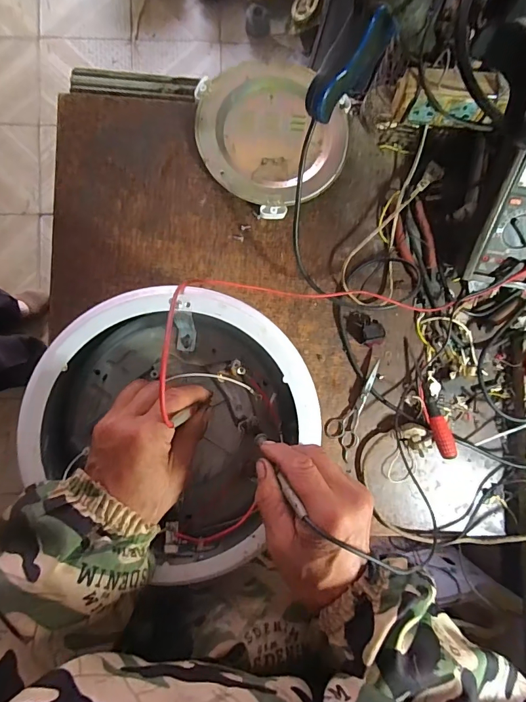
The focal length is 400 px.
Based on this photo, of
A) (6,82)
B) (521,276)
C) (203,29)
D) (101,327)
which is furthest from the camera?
(203,29)

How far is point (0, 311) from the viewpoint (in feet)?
3.630

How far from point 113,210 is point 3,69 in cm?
109.5

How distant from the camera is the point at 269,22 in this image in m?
1.301

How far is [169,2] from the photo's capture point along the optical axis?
1305 mm

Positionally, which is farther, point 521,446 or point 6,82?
point 6,82

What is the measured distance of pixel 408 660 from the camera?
0.273m

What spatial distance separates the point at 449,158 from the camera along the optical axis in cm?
55.3

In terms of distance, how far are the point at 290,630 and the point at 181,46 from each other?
158.5 centimetres

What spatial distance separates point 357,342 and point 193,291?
0.287m

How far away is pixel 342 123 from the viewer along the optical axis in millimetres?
560

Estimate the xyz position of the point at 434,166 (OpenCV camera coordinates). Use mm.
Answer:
(235, -252, 553)

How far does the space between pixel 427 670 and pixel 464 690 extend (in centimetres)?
3.4

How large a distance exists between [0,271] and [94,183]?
0.860 metres

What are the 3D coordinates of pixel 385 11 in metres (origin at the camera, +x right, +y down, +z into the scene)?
(0.109, -0.302, 0.359)

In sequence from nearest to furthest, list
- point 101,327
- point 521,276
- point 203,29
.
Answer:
point 101,327 < point 521,276 < point 203,29

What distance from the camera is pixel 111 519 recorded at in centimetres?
28.5

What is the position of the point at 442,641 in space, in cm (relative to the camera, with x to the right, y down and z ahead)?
(13.1, 21.2, 29.5)

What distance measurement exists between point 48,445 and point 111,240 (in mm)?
268

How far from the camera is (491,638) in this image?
96.5cm

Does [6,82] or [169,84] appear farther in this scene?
[6,82]

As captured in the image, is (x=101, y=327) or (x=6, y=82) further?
(x=6, y=82)

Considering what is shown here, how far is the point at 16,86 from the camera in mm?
1205
